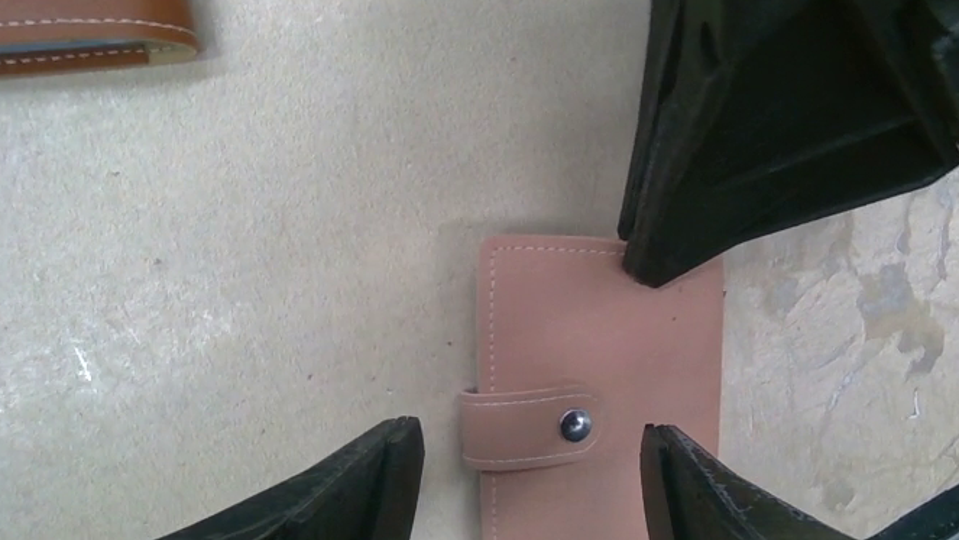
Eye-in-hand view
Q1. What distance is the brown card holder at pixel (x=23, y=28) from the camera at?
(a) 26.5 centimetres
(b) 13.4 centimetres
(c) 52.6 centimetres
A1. (b) 13.4 centimetres

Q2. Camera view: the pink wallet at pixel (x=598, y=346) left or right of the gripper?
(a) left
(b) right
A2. (b) right

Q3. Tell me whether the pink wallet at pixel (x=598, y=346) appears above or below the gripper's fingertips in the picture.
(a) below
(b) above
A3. (b) above

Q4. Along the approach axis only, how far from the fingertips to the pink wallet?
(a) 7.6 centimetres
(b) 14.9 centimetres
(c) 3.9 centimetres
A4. (c) 3.9 centimetres

